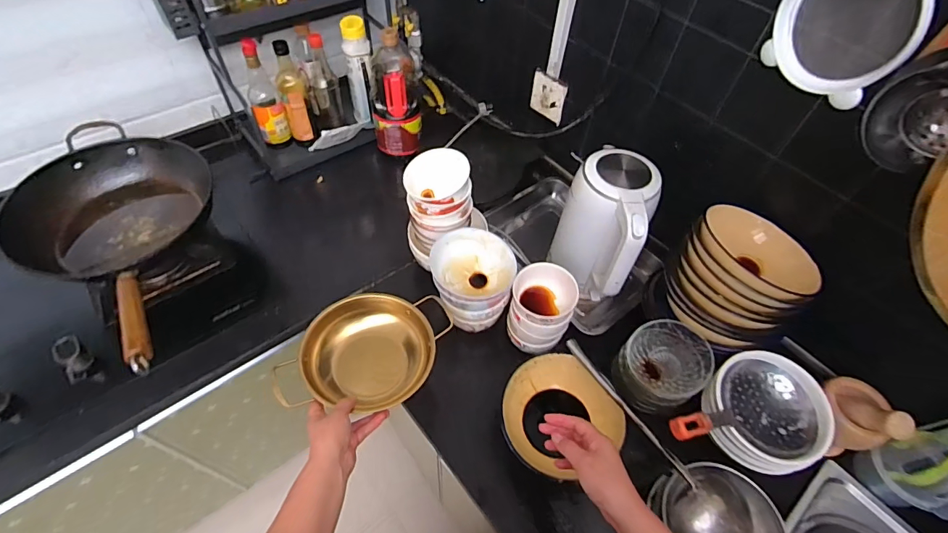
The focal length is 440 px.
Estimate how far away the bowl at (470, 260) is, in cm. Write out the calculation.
Opposite edges: (429, 266), (517, 266)
True size ≈ 15.5 cm
Size in the image = 517 − 429 = 88 px
Distance = focal length × true size ÷ size in the image = 440 × 15.5 ÷ 88 = 77.5 cm
